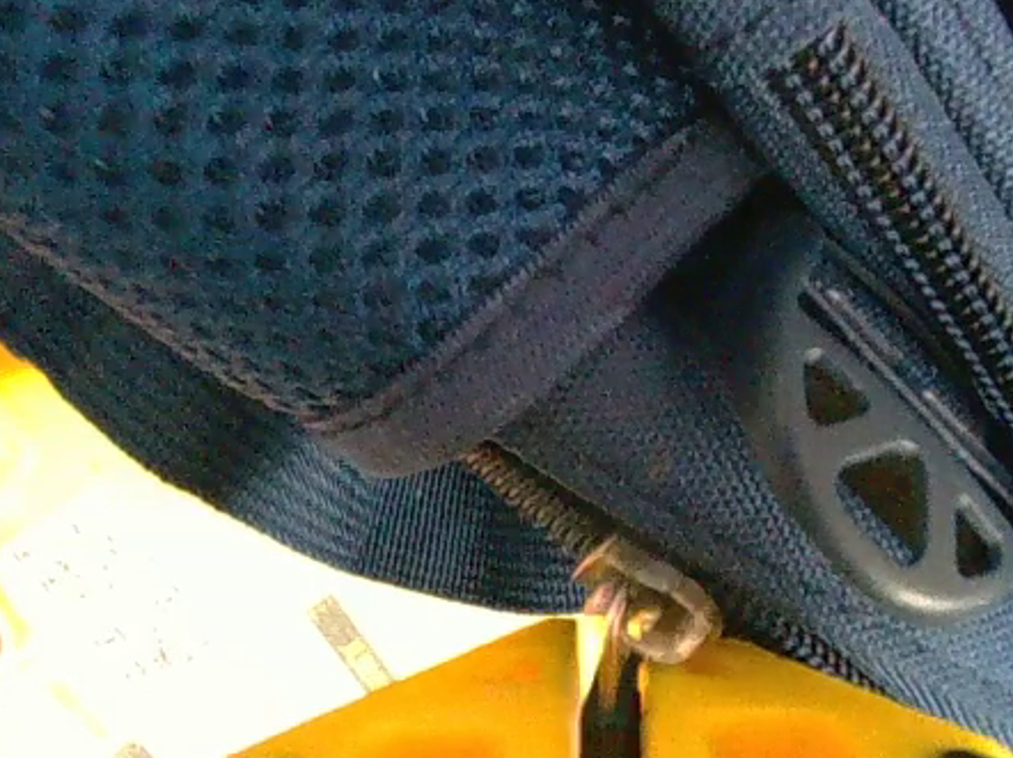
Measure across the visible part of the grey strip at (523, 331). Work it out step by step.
Real size ≈ 3.8 cm
Edge pixels: (358, 465), (745, 152)
Size in the image = √((745 - 358)² + (465 - 152)²) = 498 px
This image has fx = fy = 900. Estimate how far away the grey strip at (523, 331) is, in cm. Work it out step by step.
Depth = focal length × real size / size in the image = 900 × 3.8 / 498 = 6.9 cm
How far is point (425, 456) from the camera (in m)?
0.067
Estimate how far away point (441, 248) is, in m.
0.063
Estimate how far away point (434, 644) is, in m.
0.156
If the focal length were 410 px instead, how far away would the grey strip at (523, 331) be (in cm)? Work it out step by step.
Depth = focal length × real size / size in the image = 410 × 3.8 / 498 = 3.1 cm
